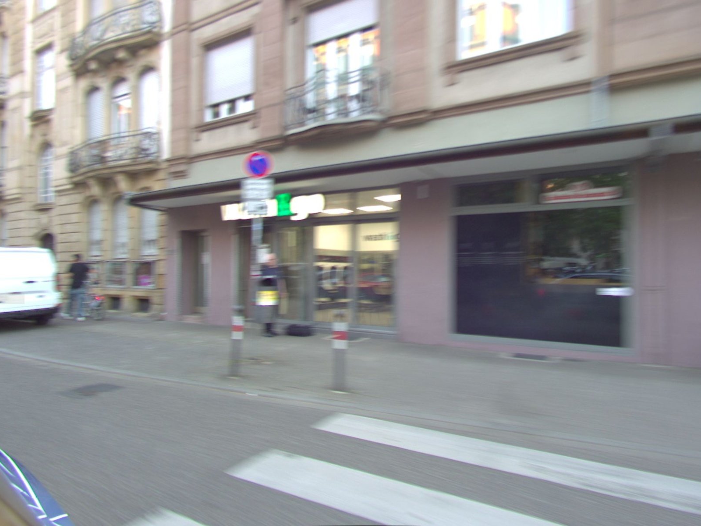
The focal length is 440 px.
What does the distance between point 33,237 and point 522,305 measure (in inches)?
695

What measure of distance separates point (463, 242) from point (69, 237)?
13.6m

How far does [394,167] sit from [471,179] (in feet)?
4.55

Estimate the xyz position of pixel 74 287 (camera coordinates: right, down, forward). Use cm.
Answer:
(-755, 65, 1234)

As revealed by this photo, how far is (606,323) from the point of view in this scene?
6387mm

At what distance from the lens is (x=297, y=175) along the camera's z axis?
8.24 meters

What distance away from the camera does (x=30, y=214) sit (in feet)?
55.4

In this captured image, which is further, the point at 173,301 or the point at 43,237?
the point at 43,237

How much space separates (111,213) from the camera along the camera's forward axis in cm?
1415

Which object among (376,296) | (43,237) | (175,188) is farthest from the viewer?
(43,237)

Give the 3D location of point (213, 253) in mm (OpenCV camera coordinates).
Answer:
(-3409, -236, 11071)

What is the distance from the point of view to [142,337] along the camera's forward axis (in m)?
9.37

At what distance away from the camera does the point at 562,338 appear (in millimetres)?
6709

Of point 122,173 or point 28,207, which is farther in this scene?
point 28,207

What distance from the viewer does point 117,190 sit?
44.8 feet

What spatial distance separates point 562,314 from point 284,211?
5.53 meters

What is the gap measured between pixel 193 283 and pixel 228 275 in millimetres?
1952

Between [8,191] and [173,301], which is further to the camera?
[8,191]

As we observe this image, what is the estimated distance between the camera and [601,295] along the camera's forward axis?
6.43 metres

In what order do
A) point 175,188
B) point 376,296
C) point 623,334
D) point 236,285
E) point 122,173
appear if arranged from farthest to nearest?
point 122,173 > point 236,285 > point 175,188 > point 376,296 > point 623,334

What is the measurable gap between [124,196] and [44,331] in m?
4.60

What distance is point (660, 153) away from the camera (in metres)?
5.71

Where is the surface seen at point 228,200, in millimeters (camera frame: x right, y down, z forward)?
(-2933, -1449, 10677)
